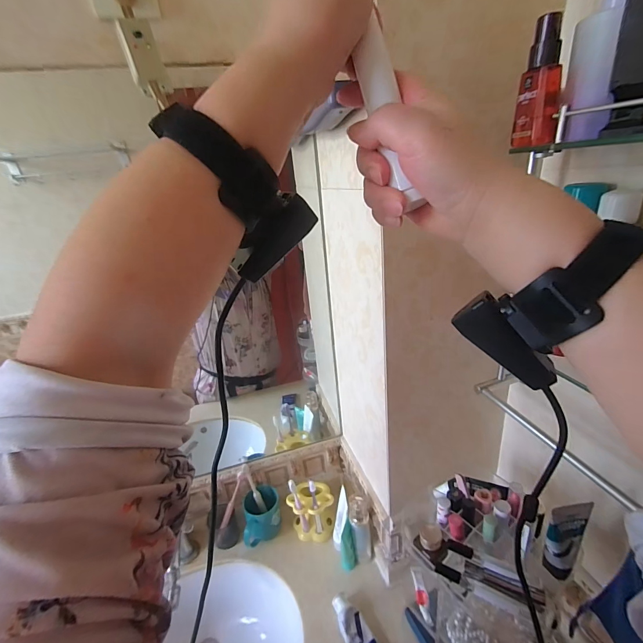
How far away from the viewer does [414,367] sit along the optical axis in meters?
0.543

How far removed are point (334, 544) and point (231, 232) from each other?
0.823 metres

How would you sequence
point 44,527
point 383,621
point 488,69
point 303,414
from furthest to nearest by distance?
1. point 303,414
2. point 383,621
3. point 488,69
4. point 44,527

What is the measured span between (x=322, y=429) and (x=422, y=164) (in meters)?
1.006

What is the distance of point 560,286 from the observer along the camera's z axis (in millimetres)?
172

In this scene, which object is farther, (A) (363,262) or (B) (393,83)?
(A) (363,262)

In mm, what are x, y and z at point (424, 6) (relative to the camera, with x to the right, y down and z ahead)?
(111, -341, 361)

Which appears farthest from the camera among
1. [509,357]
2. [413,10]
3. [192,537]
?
[192,537]

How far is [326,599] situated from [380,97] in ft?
2.832

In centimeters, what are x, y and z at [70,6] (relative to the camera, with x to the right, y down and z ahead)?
(-35.4, -44.4, 47.2)

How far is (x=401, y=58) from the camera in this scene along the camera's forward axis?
1.229ft

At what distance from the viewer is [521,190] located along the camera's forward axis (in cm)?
17.3

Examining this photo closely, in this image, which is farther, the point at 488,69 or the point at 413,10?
the point at 488,69

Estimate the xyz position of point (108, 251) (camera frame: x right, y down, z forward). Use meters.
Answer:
(-0.100, -0.033, 0.158)

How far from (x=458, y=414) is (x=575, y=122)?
0.474 meters

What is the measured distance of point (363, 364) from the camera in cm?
61.5

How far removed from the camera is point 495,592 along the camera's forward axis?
42.5 centimetres

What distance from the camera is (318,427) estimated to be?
1.088 metres

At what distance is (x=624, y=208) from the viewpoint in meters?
0.365

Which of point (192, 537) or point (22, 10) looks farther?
point (192, 537)

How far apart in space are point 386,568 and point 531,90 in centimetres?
85.9

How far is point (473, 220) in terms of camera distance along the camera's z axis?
0.195 metres

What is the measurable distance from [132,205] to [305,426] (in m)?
0.978
